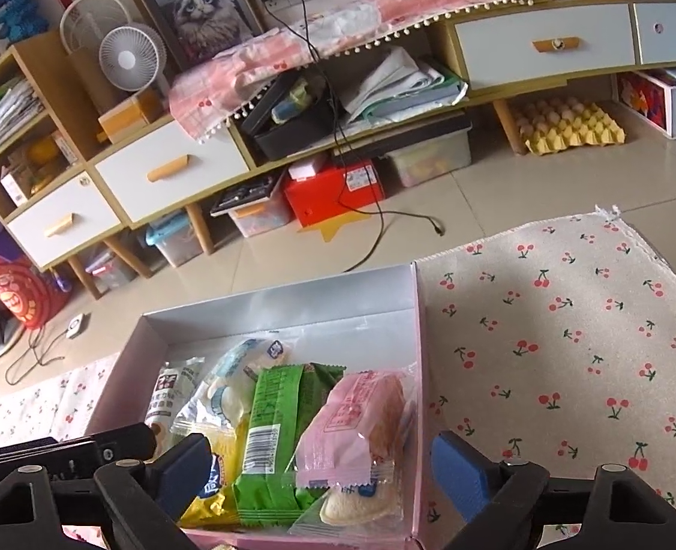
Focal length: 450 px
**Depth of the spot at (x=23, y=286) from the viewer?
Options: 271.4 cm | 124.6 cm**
124.6 cm

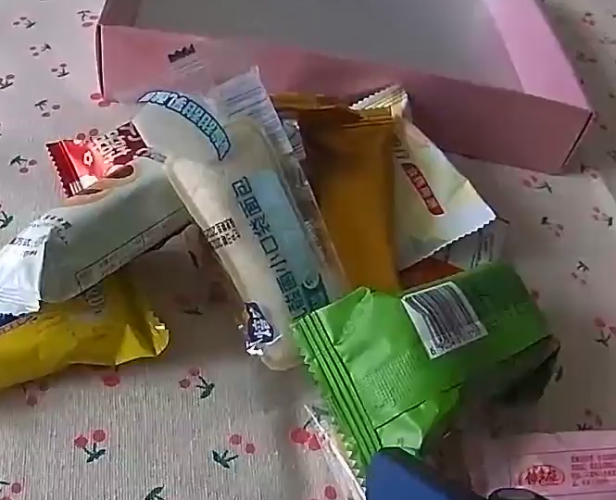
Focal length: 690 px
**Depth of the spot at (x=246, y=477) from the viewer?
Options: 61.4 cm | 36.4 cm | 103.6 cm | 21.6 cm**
21.6 cm

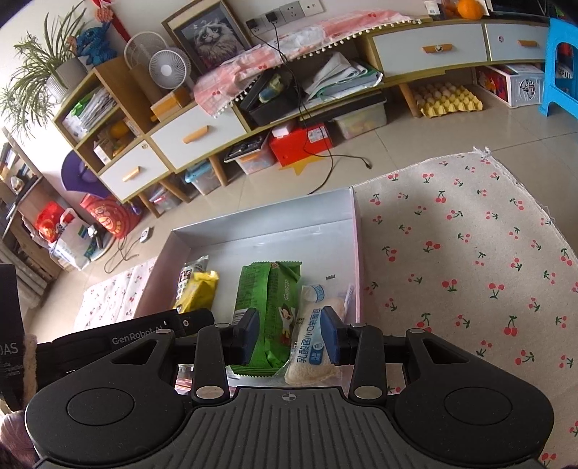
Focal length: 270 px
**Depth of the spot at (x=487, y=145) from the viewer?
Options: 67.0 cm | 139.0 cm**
67.0 cm

